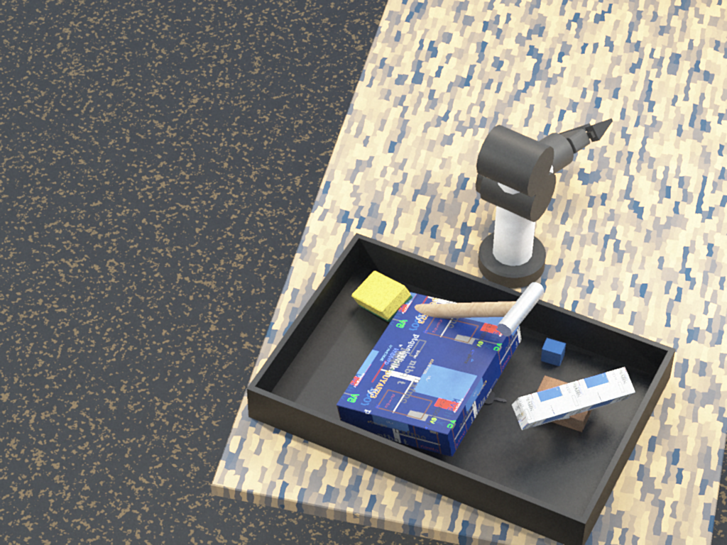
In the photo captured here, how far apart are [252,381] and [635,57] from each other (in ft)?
3.808

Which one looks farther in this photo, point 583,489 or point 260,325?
point 260,325

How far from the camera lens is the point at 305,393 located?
10.680 ft

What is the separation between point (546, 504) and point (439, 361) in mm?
330

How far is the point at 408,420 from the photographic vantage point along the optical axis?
10.231 ft

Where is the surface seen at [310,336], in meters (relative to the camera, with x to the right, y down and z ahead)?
(-0.092, 0.110, 3.343)

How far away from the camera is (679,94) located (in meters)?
3.776

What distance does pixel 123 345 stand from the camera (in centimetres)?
446.3

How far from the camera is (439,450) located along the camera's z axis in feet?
10.244

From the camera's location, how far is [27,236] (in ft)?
15.417

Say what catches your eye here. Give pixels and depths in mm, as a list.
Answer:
- block (553, 352): 3279 mm

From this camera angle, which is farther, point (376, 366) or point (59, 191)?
point (59, 191)

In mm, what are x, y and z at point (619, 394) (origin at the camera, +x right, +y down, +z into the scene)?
(418, 199, 3150)

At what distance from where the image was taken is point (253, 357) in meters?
4.440

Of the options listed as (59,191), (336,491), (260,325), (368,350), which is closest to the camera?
(336,491)

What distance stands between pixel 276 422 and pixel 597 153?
0.888 metres

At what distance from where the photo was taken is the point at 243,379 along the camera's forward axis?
439.5 centimetres

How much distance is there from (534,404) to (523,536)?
0.692 feet
